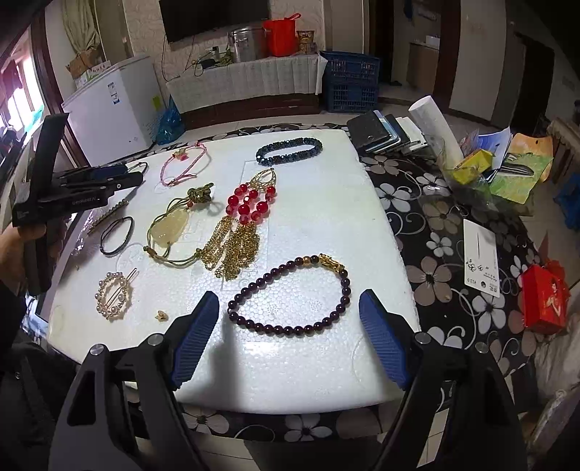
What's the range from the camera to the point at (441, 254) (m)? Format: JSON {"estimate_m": 0.238}
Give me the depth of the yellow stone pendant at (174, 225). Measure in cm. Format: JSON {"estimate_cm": 17.0}
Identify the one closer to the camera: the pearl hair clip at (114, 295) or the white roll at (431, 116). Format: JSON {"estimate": "pearl hair clip"}
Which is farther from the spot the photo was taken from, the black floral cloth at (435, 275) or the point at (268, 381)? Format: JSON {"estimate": "black floral cloth at (435, 275)"}
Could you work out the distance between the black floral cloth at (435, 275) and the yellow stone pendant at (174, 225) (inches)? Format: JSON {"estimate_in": 11.1}
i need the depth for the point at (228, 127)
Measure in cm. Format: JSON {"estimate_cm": 151.1}
